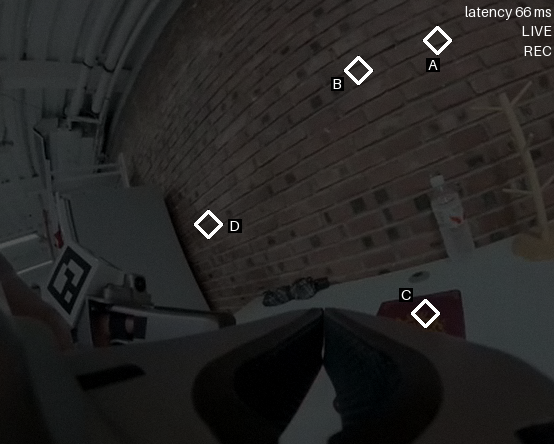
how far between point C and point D about 99.9cm
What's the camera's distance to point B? about 47.3cm
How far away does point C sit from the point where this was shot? about 25.9cm
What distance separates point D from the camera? about 105.7cm
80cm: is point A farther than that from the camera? no
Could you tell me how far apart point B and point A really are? about 24.6cm
